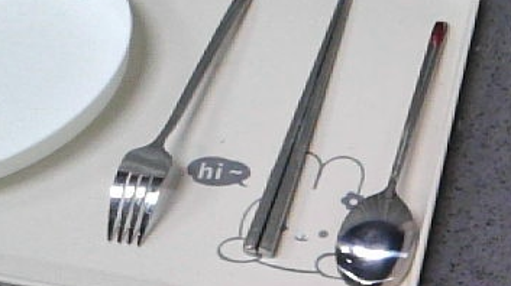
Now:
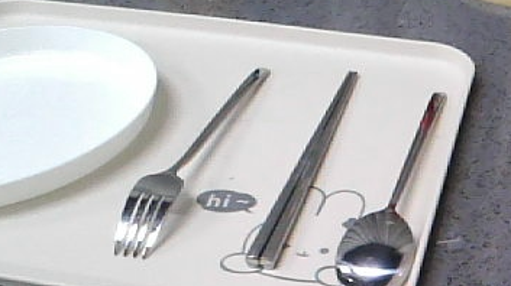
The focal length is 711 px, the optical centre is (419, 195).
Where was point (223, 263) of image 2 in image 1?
[220, 250]
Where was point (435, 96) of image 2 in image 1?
[437, 26]
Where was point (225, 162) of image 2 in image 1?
[214, 120]
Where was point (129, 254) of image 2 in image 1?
[123, 241]
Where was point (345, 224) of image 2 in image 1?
[344, 201]
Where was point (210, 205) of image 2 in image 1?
[202, 177]
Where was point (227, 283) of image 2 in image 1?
[227, 275]
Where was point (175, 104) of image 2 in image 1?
[156, 40]
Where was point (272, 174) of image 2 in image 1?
[265, 134]
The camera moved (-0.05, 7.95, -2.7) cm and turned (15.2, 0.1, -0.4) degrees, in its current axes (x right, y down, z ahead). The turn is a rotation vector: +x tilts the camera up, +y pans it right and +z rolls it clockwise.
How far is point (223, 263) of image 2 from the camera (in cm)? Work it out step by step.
Match in image 1: (220, 250)
Lens distortion: small
Corrected for the turn = (220, 250) rotated by (-15.2, -0.1, 0.4) degrees = (206, 447)
Disparity in y = 447 − 263 = 184 px
Pixels from centre = 447 − 195 = 252 px
Depth = (focal length × move down − pixels from centre × move ahead) ÷ disparity = (711 × 7.95 − 252 × (-2.7)) ÷ 184 = (5652.45 − (-680.4)) ÷ 184 = 6332.85 ÷ 184 = 34.4 cm
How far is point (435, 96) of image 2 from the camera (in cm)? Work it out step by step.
Match in image 1: (437, 26)
Lens distortion: small
Corrected for the turn = (437, 26) rotated by (-15.2, -0.1, 0.4) degrees = (436, 218)
Disparity in y = 218 − 96 = 122 px
Pixels from centre = 218 − 195 = 23 px
Depth = (focal length × move down − pixels from centre × move ahead) ÷ disparity = (711 × 7.95 − 23 × (-2.7)) ÷ 122 = (5652.45 − (-62.1)) ÷ 122 = 5714.55 ÷ 122 = 46.8 cm
